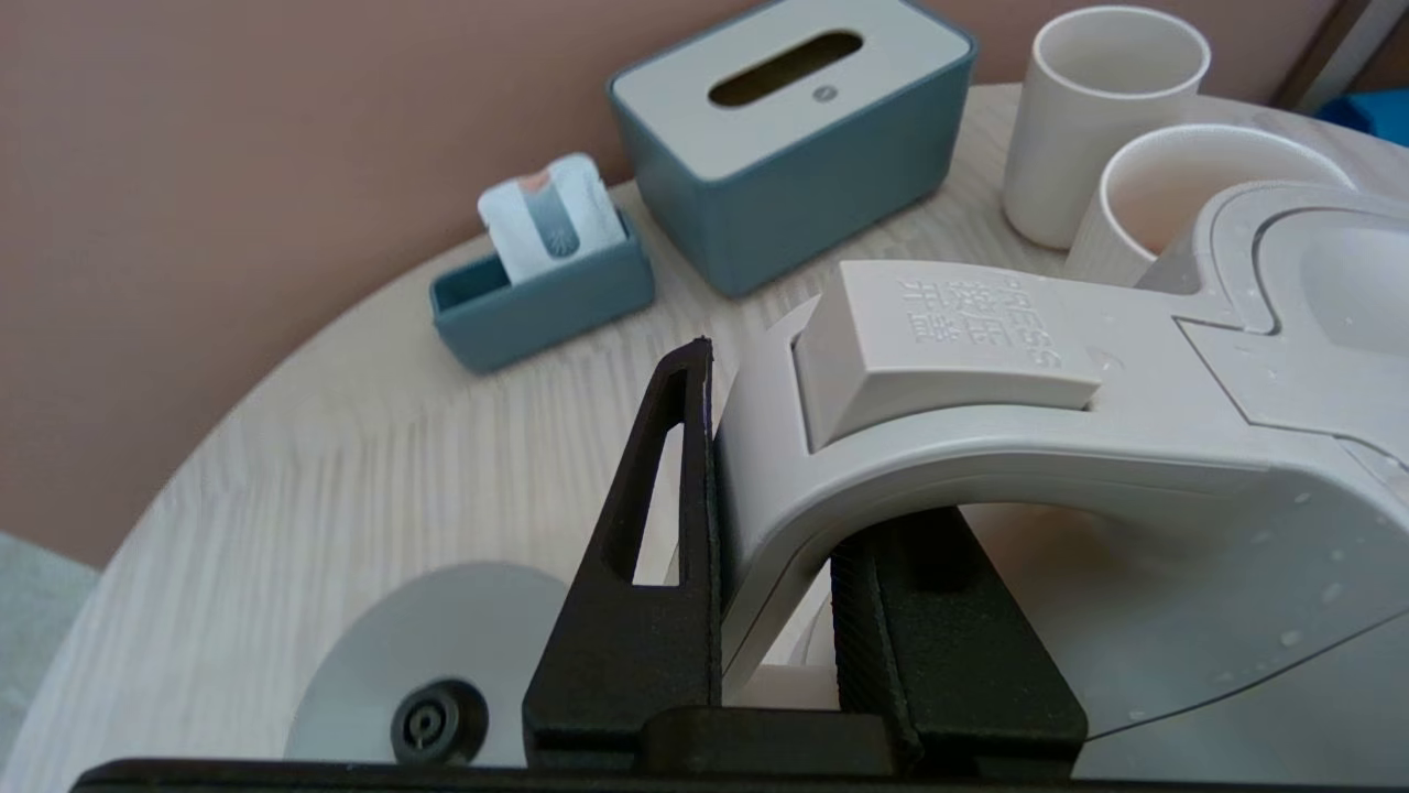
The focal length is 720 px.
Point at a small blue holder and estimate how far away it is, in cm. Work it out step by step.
Position in the image: (539, 290)
Edge pixels: (439, 334), (645, 249)
Size in pixels = sqrt((645 - 439)**2 + (334 - 249)**2) = 223 px
Physical size ~ 11.9 cm
Depth = focal length * physical size / size in pixels = 720 * 11.9 / 223 = 38.4 cm
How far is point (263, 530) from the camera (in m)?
0.373
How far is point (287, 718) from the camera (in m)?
0.316
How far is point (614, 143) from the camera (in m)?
0.474
